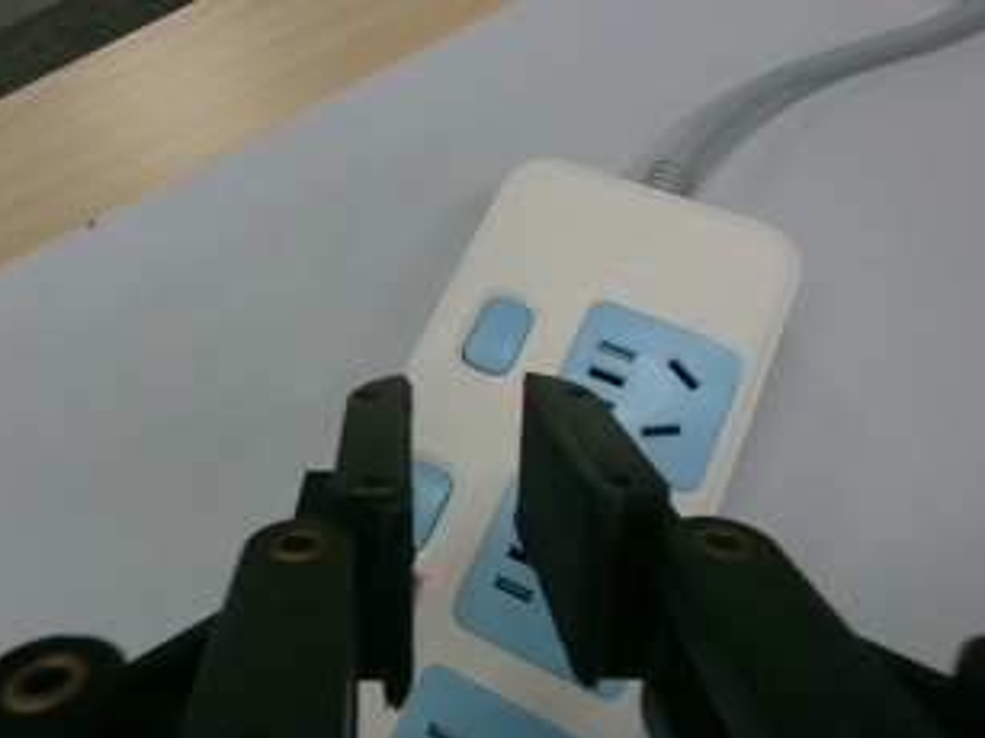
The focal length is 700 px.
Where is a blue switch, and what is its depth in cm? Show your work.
Pixel: (502, 328)
Endpoints: (480, 371), (515, 302)
Size in pixels = √((515 − 480)² + (371 − 302)²) = 77 px
Physical size ≈ 1.8 cm
Distance from the camera = focal length × physical size ÷ size in pixels = 700 × 1.8 ÷ 77 = 16.4 cm
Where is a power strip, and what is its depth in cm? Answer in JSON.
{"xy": [620, 290], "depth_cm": 15.6}
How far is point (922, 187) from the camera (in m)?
0.191
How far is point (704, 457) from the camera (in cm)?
14.0
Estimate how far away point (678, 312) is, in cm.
15.2
